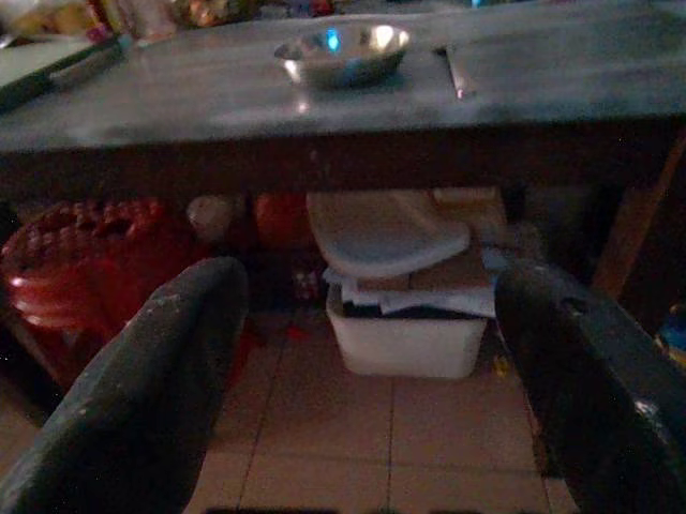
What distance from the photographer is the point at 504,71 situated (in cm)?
40.1

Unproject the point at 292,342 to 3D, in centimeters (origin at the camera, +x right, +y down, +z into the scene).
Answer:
(-13.9, 22.1, 111.7)

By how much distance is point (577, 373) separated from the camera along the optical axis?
0.070 m

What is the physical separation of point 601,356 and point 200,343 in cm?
6.2

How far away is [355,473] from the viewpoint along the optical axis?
2.831 feet

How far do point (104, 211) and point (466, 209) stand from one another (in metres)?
0.679

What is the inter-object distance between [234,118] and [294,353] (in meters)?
0.792

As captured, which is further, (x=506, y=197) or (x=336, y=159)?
(x=506, y=197)

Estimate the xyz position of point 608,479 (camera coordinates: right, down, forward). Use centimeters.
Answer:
(3.8, 3.3, 6.3)

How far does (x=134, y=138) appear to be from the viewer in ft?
1.311

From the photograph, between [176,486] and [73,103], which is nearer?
[176,486]

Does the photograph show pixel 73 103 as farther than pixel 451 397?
No

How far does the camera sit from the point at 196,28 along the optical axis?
735 millimetres

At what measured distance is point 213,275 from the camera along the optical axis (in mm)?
84

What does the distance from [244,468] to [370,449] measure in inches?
10.46

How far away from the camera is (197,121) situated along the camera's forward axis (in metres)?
0.404

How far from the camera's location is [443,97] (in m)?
0.376
